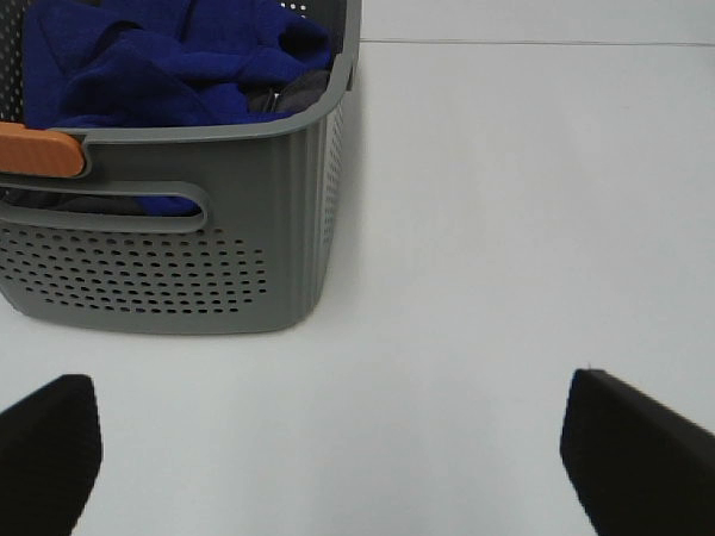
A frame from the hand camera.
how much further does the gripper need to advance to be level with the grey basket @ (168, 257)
22.2 cm.
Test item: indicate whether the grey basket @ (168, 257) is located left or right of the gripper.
Left.
